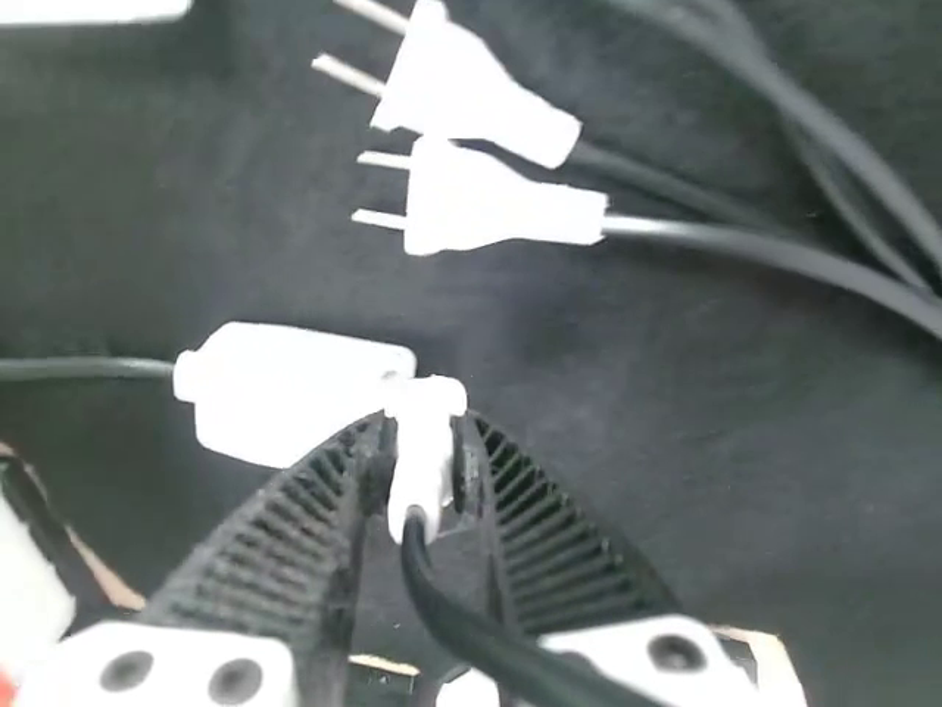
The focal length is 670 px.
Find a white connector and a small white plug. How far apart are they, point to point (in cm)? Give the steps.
White connector: at (449, 89), depth ≈ 12.9 cm
Small white plug: at (468, 202), depth ≈ 13.5 cm
Difference in the image plane ≈ 2.1 cm
Depth difference = 13.5 - 12.9 = 0.6 cm
Total distance = √(difference in the image plane² + depth difference²) = √(2.1² + 0.6²) = 2.2 cm
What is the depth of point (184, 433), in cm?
18.1
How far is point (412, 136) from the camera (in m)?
0.14
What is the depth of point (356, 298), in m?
0.16
